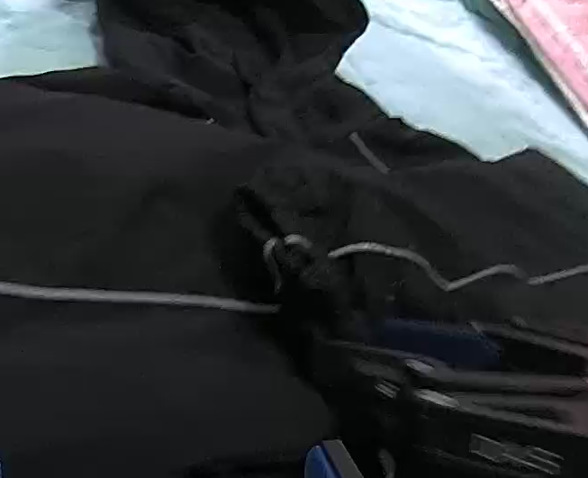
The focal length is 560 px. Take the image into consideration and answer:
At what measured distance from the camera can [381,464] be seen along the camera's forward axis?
0.219 meters

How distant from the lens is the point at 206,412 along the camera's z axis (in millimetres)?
188

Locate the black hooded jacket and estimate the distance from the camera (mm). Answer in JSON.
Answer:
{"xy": [98, 227], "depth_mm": 225}

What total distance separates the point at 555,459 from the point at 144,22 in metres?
0.400

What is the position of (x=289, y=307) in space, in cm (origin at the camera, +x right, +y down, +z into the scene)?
(-0.2, 2.8, 22.6)

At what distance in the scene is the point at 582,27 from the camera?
84.4 centimetres

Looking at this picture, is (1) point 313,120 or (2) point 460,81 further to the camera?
(2) point 460,81

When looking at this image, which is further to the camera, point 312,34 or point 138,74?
point 312,34

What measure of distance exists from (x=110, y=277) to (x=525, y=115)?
0.674m

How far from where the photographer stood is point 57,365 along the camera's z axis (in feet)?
0.582

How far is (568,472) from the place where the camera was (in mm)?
121

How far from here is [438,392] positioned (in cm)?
14.5

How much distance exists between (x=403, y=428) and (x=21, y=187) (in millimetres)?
185

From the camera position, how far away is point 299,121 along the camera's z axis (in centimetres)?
41.7

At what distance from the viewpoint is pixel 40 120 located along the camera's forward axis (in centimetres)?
25.8

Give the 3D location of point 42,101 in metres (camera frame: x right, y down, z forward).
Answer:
(-0.130, -0.077, 0.270)

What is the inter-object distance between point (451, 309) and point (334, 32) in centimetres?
37.3
